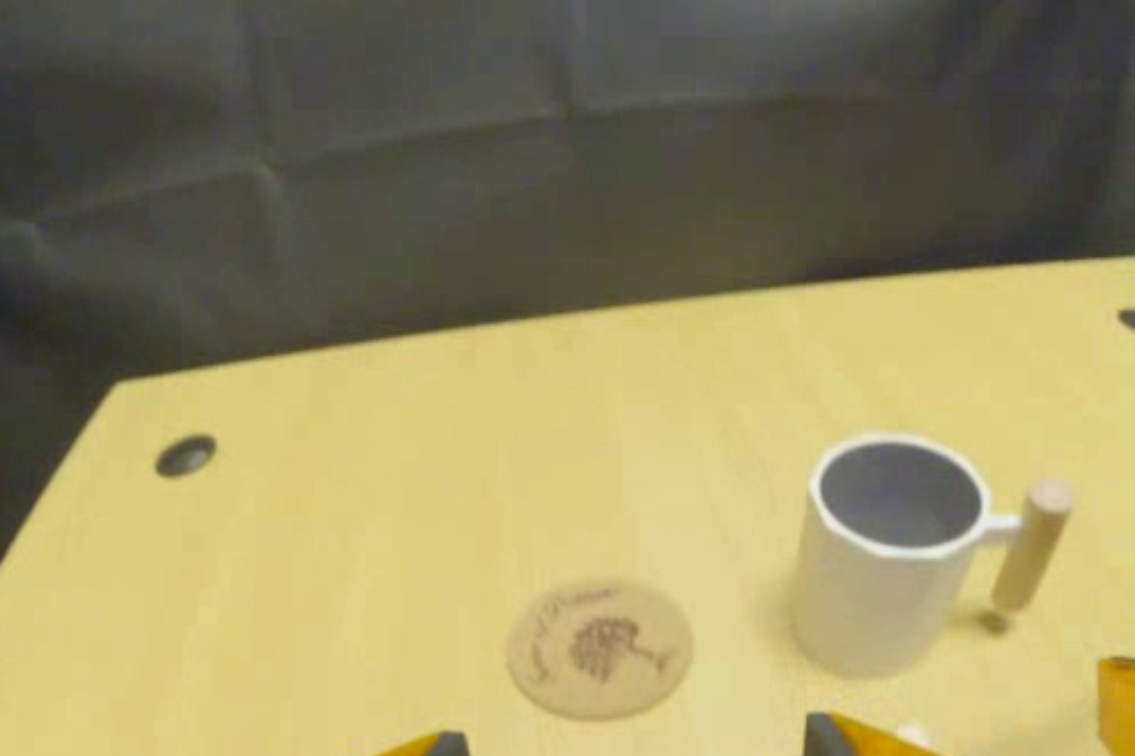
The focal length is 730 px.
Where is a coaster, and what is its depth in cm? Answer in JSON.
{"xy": [607, 635], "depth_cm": 40.1}
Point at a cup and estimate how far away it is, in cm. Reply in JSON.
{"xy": [904, 520], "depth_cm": 37.9}
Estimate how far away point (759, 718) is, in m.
0.350
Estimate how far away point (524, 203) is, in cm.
78.9
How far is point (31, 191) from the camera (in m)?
0.657
